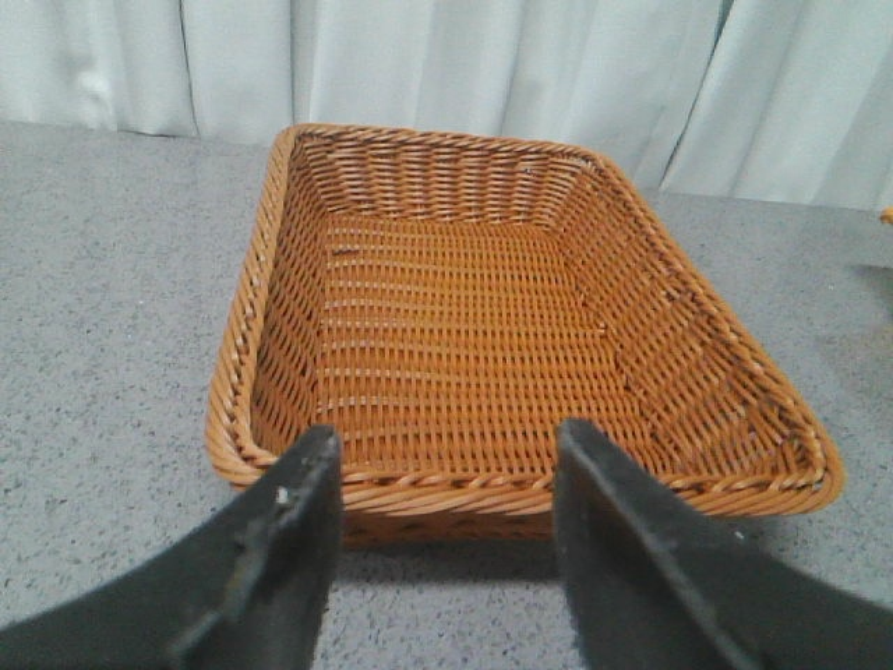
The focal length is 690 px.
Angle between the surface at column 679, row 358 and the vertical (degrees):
28
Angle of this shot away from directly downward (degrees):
54
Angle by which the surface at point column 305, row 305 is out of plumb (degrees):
29
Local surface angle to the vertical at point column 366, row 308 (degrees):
89
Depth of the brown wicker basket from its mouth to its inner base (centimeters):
5.7
